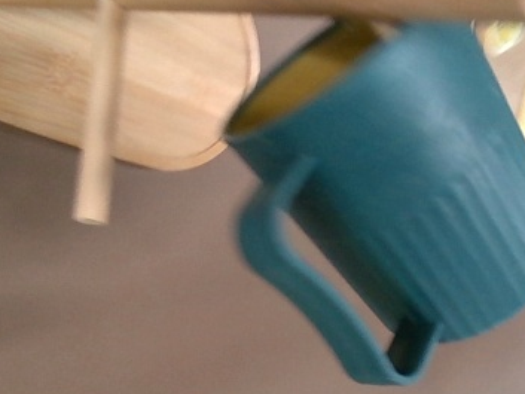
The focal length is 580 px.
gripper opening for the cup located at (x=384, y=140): 9.0 cm.
